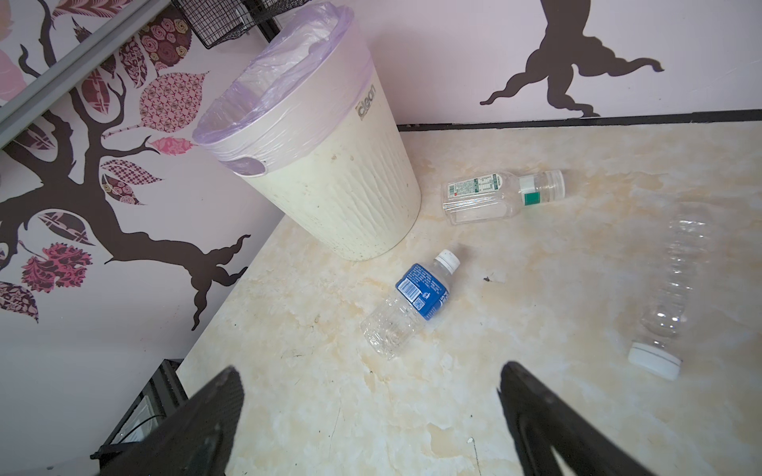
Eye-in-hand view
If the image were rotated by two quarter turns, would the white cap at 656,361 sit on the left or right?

left

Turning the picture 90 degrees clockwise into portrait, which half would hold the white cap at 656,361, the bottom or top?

bottom

